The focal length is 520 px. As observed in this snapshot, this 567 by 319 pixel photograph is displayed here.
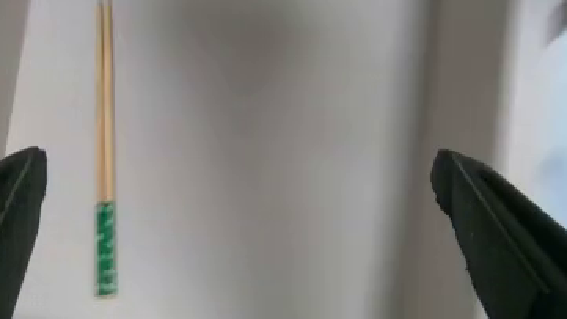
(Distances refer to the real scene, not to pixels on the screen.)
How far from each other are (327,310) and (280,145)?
0.128 meters

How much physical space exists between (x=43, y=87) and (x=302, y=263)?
9.57 inches

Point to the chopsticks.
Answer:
(104, 143)

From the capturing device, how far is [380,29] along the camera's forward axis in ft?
1.362

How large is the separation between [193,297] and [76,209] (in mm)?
114

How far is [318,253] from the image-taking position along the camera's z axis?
15.32 inches

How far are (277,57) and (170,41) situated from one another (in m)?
0.085

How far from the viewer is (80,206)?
1.253 feet

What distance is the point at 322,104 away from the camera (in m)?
0.403

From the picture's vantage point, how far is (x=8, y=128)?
379 mm

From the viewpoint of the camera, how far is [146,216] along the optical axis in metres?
0.385

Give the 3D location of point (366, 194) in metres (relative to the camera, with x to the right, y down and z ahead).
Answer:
(0.060, 0.026, 0.396)

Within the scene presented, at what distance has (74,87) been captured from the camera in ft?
1.273

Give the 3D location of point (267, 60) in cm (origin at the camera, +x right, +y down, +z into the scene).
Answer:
(-1.3, -7.7, 40.4)

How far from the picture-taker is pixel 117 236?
38.2cm
